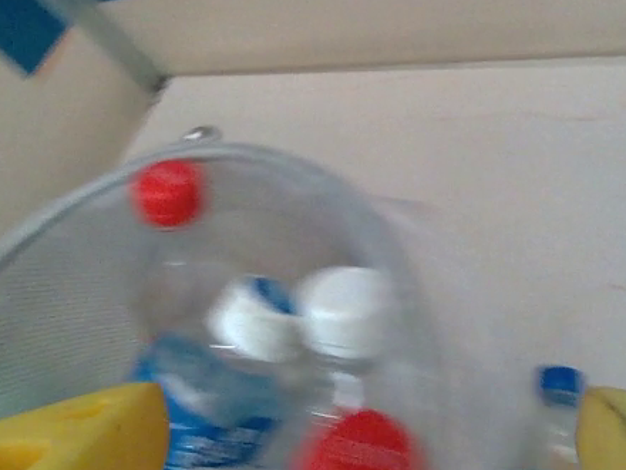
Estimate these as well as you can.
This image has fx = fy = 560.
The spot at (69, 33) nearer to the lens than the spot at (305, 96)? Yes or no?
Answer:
no
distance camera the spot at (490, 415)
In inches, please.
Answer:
~16.2 inches
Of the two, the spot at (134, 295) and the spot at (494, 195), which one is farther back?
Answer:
the spot at (494, 195)
